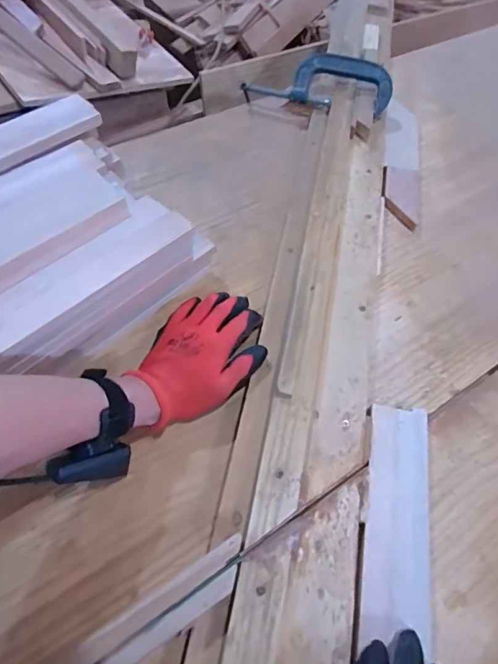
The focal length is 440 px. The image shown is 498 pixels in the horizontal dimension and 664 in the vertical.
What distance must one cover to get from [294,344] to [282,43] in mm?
1214

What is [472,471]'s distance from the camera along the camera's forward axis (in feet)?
1.56

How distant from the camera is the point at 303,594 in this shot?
0.40 metres

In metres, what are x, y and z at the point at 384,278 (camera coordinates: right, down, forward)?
(0.187, -0.075, 0.596)

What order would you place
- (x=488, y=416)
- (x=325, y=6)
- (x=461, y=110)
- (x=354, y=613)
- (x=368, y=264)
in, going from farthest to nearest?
(x=325, y=6) → (x=461, y=110) → (x=368, y=264) → (x=488, y=416) → (x=354, y=613)

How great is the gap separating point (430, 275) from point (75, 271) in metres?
0.47

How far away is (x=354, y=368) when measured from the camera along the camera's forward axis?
0.51 meters

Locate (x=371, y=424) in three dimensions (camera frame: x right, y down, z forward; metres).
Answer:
(0.131, 0.098, 0.480)

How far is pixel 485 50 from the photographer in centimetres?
94.7

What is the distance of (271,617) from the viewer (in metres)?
0.37

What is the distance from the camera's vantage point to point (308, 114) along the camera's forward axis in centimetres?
78.3

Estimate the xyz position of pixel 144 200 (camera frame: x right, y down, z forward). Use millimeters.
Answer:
(-124, -156, 505)

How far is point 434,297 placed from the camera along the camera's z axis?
59.2cm

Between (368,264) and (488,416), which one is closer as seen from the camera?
(488,416)

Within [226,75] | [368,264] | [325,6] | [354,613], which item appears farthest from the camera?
[325,6]

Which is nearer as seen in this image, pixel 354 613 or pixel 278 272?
pixel 354 613

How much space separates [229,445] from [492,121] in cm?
83.6

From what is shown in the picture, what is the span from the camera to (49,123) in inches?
21.55

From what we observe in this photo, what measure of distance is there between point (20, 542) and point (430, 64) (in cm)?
113.4

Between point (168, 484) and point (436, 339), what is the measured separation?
36.6 cm

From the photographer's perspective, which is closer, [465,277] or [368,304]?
[368,304]

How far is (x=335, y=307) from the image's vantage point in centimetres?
54.2

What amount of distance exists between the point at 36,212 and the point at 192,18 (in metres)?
1.28
